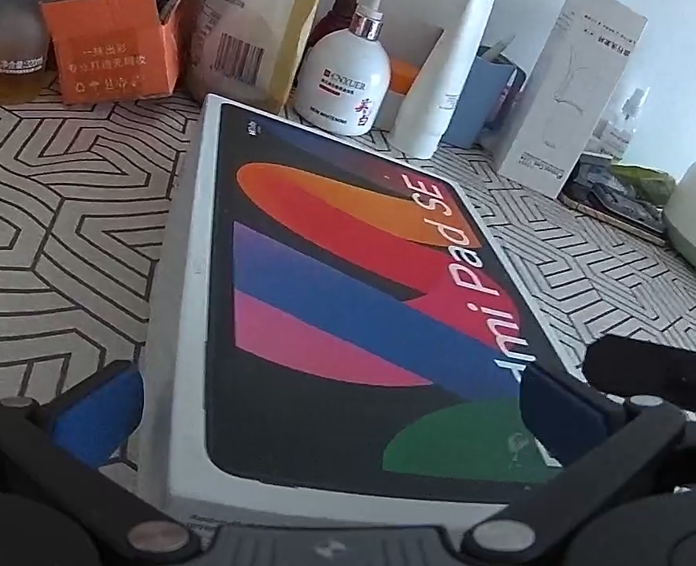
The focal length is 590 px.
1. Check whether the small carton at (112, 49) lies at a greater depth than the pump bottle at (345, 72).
No
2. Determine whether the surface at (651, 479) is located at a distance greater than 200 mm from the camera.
No
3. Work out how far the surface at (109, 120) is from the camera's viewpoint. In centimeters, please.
Roughly 38.0 cm from the viewpoint.
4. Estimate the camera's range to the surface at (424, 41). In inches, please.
I'd estimate 23.2 in.
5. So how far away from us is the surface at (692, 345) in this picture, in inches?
Roughly 17.6 in from the viewpoint.
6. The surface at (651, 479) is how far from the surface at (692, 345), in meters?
I get 0.446 m.
